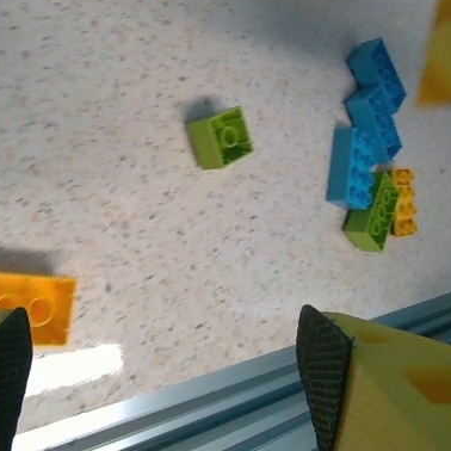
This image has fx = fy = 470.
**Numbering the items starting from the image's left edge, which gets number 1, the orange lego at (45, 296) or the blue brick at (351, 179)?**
the orange lego

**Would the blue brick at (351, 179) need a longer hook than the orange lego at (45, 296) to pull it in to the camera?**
yes

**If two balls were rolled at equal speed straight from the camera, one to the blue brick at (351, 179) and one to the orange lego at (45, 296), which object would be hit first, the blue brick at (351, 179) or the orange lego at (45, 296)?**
the orange lego

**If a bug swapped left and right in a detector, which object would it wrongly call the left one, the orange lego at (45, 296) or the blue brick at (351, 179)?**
the blue brick

